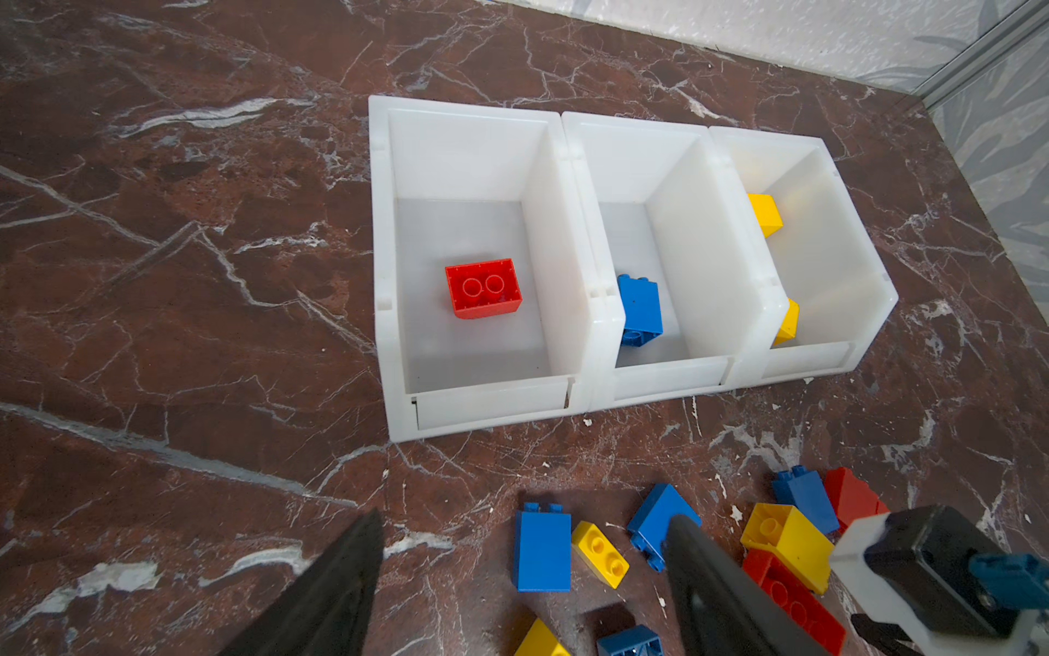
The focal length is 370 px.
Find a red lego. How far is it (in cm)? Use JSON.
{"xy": [482, 285], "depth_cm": 25.5}
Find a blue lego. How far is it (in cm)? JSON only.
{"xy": [664, 504], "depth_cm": 24.2}
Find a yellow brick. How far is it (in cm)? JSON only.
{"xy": [591, 545], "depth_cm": 21.6}
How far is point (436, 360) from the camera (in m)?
0.25
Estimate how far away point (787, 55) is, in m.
0.53
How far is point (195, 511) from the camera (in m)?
0.19
